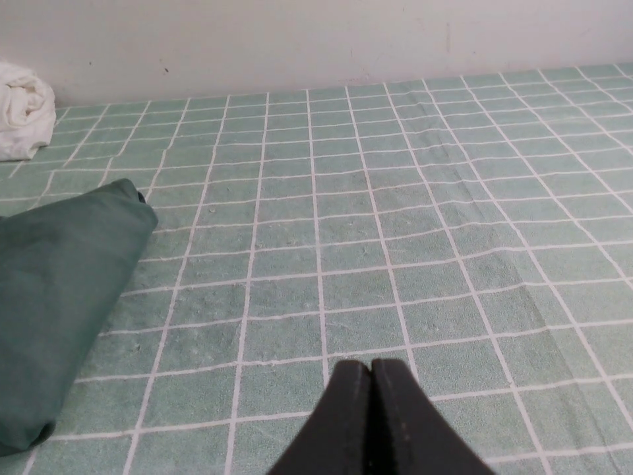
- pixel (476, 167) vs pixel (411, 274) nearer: pixel (411, 274)
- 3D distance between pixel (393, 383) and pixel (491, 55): 713 millimeters
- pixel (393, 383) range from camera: 101 millimeters
